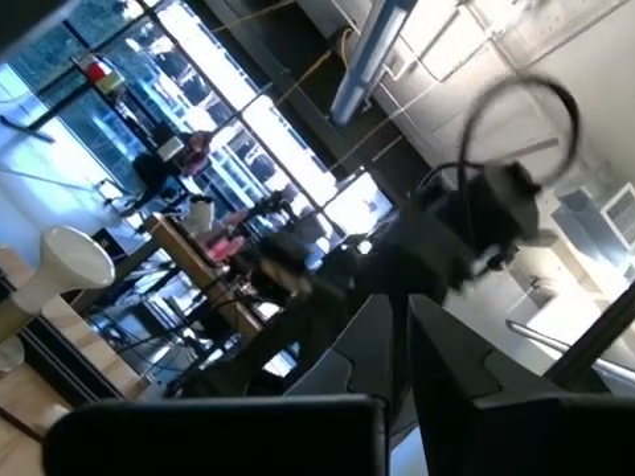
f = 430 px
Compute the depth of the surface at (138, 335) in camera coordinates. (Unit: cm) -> 253.0
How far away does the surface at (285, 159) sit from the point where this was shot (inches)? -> 166.8
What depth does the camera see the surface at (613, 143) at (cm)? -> 256.5
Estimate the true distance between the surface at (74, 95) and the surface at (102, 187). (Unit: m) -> 0.807
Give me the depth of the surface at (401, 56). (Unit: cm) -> 368.5
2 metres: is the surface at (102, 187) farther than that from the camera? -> yes
